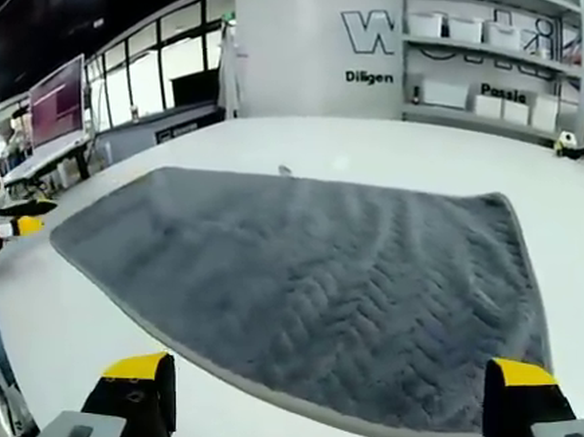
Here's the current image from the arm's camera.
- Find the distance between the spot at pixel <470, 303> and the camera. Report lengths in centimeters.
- 18.7 centimeters
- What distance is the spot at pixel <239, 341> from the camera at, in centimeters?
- 18.8 centimeters
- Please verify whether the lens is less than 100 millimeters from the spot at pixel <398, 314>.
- no
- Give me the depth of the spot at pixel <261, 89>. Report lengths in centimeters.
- 267.2 centimeters
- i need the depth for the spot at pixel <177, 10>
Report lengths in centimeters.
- 318.1 centimeters
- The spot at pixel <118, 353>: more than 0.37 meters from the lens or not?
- no
